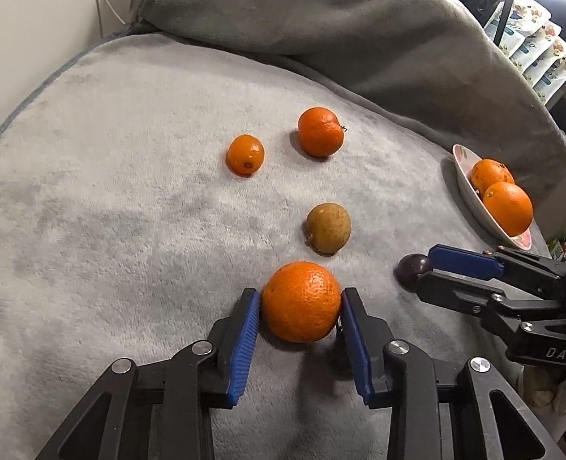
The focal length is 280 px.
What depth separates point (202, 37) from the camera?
0.251 m

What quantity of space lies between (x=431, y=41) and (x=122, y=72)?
1.173 feet

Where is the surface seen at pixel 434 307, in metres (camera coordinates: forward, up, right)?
(0.168, -0.055, 0.106)

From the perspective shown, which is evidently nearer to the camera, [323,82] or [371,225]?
[371,225]

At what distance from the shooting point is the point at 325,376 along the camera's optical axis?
11.6 centimetres

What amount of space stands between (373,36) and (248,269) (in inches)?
11.73

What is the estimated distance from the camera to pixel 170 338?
0.334 feet

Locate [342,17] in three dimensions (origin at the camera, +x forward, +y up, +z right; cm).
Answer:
(23.4, 23.6, 6.2)

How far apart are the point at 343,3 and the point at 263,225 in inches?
10.55

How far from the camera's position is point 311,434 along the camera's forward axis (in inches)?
3.82

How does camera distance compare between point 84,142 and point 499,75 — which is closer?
point 84,142

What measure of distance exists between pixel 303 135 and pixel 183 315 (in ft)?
0.505

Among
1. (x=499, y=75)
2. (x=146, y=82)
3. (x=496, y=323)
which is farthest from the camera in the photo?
(x=499, y=75)

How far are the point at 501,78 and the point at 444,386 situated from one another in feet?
1.418

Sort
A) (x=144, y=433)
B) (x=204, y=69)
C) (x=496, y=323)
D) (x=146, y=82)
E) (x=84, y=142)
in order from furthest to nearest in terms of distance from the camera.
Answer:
1. (x=204, y=69)
2. (x=146, y=82)
3. (x=84, y=142)
4. (x=496, y=323)
5. (x=144, y=433)

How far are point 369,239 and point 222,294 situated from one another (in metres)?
0.110

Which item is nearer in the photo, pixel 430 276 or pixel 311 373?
pixel 311 373

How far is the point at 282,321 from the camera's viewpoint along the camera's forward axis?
4.27 inches

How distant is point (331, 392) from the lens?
4.44 inches

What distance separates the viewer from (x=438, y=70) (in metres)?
0.277

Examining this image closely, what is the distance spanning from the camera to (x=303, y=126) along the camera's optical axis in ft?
0.657

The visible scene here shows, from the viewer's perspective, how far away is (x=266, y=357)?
11.3 cm

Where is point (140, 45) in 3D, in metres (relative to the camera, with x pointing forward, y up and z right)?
(0.217, 0.195, -0.156)
